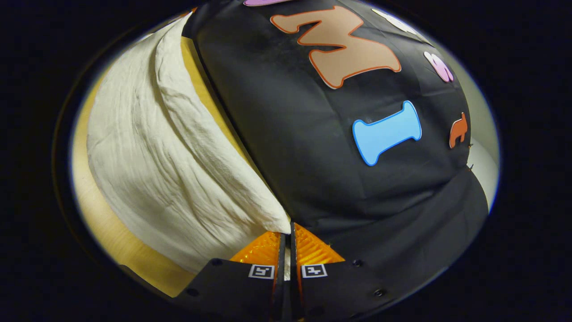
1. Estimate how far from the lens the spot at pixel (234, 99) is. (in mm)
395 mm
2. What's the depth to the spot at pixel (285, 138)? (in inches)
16.7 in
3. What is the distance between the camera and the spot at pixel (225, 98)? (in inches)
15.9 in
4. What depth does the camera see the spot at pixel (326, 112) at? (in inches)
14.6 in
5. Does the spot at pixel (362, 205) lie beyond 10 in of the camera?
yes
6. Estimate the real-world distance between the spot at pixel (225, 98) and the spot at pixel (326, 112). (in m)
0.331 m
